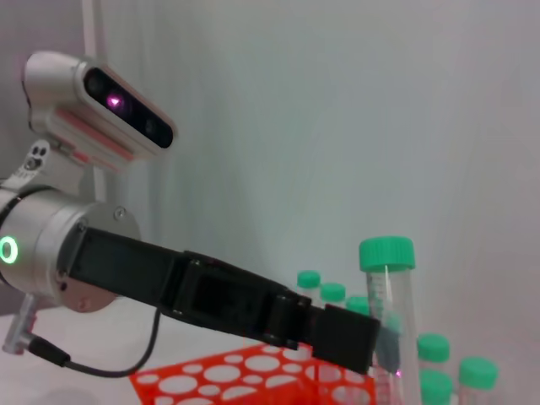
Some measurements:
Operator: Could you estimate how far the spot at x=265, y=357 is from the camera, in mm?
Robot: 445 mm.
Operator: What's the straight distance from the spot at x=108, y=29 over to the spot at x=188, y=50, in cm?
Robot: 45.1 cm.
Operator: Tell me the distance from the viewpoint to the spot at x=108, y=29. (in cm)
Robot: 129.4 cm.
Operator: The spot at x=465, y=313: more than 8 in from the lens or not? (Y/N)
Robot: Y.
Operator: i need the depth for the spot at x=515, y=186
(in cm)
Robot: 44.3 cm.
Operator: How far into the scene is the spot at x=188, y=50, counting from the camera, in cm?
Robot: 95.6 cm.
